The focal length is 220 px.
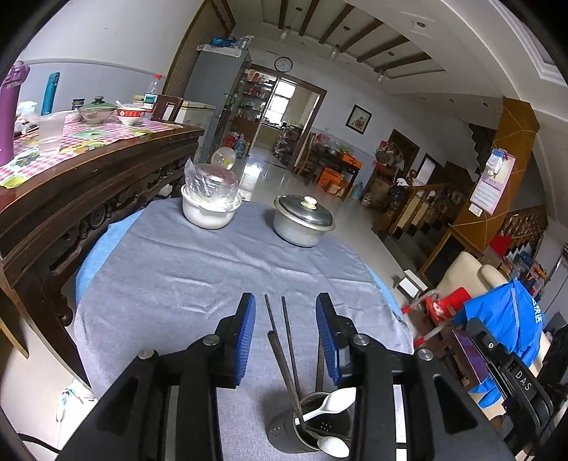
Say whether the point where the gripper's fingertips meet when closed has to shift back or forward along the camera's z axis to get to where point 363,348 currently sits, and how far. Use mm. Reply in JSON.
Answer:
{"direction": "back", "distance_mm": 56}

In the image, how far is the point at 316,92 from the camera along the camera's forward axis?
3.803 m

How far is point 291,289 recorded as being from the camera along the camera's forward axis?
52.6cm

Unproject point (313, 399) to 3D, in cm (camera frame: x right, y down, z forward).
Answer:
(3.8, 19.5, 22.0)

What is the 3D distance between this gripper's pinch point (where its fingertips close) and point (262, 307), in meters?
0.330

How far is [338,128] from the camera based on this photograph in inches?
167.65

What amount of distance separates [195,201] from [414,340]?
5.975 feet

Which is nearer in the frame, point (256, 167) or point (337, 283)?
point (337, 283)

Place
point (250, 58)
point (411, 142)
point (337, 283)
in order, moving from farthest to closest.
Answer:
1. point (411, 142)
2. point (250, 58)
3. point (337, 283)

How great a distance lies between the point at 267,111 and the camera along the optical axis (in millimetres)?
4266

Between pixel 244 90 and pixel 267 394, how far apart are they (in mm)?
4974

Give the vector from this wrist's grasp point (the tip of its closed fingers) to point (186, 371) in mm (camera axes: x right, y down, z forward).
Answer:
(-33, 9, -71)

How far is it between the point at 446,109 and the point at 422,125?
1202 mm

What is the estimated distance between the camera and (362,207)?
14.904 ft

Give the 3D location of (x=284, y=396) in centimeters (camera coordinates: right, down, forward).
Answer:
(0.1, 24.8, 29.0)

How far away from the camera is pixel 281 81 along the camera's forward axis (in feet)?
12.234

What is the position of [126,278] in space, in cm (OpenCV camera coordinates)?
(-30.8, 7.0, 34.2)

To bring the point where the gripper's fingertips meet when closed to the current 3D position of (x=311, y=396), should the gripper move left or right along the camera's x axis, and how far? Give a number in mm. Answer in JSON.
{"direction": "right", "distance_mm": 34}

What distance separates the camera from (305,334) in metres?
0.421

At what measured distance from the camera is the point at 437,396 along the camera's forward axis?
0.156 feet

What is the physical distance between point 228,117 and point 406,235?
11.198 ft

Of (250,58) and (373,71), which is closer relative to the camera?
(250,58)

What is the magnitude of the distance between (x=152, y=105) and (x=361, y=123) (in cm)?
469.2

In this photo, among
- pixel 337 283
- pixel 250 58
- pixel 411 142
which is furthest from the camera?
pixel 411 142

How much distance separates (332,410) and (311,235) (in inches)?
21.26

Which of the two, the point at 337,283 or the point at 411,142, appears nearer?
the point at 337,283

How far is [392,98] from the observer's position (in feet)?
12.349
